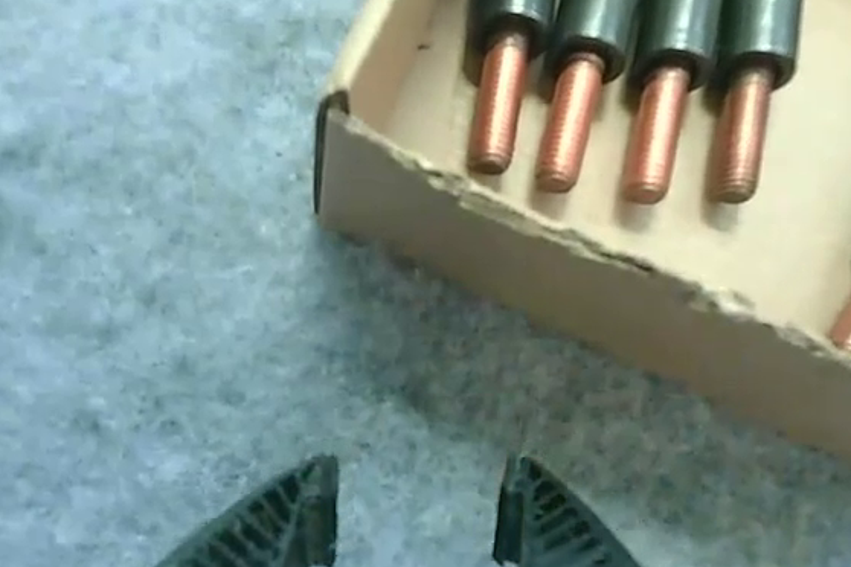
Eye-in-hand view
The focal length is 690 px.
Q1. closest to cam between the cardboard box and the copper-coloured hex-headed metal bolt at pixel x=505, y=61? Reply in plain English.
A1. The cardboard box, I think.

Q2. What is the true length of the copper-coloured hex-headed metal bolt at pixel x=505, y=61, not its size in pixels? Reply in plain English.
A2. 3 cm, roughly.

